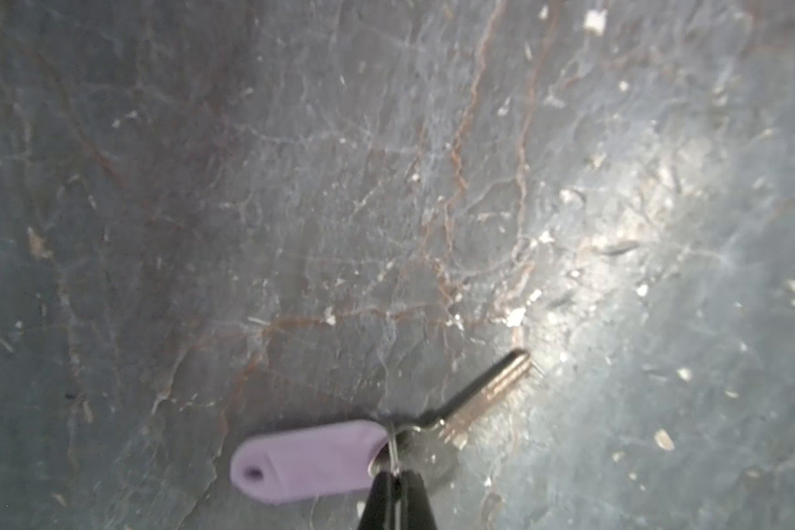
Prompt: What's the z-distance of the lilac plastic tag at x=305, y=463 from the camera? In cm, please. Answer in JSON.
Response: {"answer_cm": 10.9}

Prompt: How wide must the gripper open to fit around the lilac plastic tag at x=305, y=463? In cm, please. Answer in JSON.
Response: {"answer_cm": 2.1}

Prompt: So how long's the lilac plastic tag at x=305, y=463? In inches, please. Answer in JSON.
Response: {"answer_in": 1.8}

